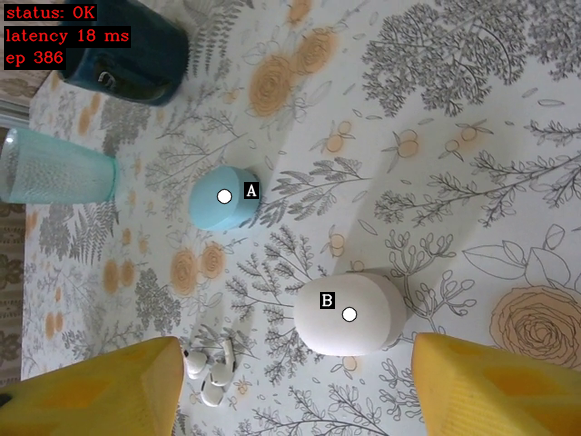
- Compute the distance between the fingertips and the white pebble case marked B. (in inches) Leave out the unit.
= 3.3
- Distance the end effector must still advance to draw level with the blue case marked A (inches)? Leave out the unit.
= 6.2
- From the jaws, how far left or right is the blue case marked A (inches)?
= left: 1.8
